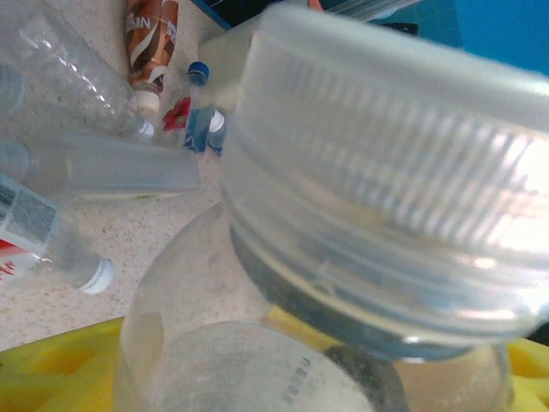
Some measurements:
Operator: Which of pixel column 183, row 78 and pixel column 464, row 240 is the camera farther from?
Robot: pixel column 183, row 78
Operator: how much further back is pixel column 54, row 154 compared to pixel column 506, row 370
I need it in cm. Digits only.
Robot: 19.8
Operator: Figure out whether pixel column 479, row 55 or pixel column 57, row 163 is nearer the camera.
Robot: pixel column 57, row 163
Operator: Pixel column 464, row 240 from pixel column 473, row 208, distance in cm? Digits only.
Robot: 0.6
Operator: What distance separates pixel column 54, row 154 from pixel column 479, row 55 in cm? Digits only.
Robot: 68.3
